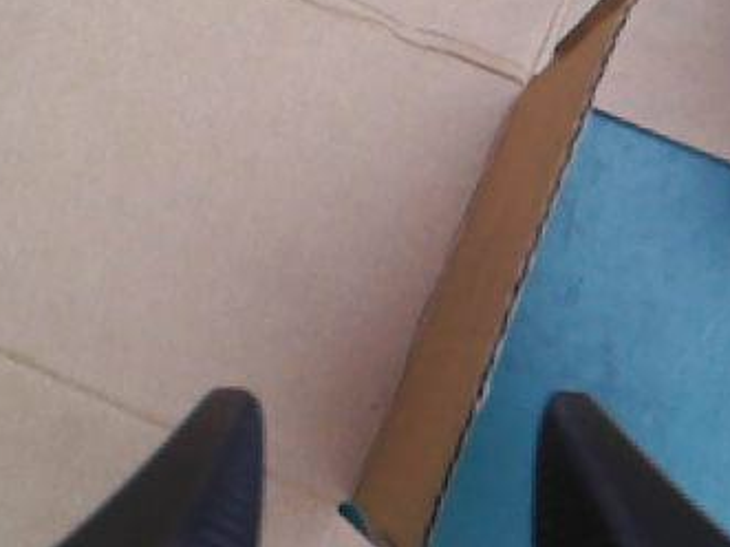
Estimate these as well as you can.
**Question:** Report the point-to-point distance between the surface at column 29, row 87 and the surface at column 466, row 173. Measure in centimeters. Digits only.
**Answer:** 10.1

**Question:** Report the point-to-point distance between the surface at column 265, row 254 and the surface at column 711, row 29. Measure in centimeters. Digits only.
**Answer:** 11.0

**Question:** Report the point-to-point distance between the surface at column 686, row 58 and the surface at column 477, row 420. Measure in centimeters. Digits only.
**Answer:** 9.2

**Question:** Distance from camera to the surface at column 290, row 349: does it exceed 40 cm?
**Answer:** Nope

